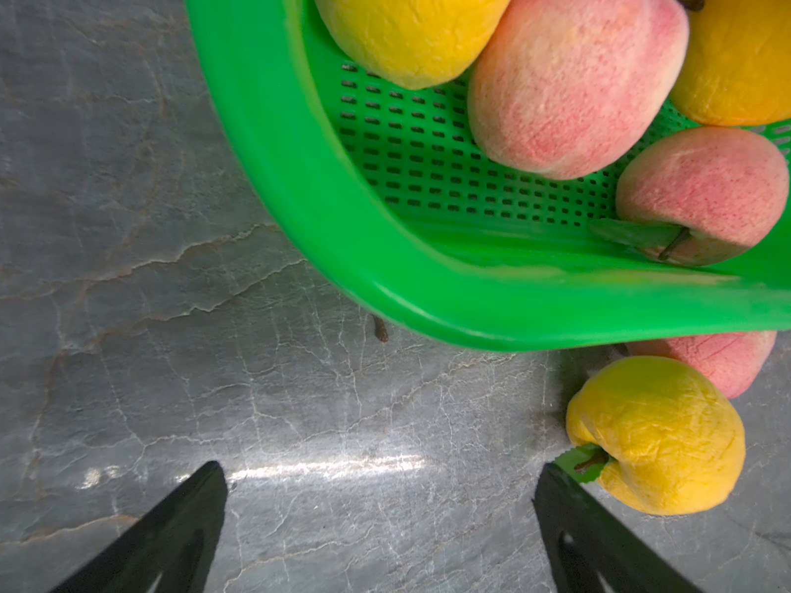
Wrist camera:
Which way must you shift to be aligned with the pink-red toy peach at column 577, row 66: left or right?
right
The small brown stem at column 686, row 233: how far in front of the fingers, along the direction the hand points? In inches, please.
Approx. 4.6 in.
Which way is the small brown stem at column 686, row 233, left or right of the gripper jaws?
Right, as far as I can tell.
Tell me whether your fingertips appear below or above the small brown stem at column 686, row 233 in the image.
The fingertips appear below the small brown stem at column 686, row 233 in the image.
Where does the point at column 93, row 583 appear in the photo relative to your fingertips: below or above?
The point at column 93, row 583 appears below the fingertips in the photo.
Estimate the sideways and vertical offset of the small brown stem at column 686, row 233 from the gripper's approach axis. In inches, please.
It's 6.8 in right and 1.3 in up.
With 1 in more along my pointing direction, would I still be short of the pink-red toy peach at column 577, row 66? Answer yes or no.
Yes
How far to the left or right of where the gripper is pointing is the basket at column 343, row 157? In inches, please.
For the basket: 0.2 in left.
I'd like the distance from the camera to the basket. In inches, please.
Close to 2.3 in.
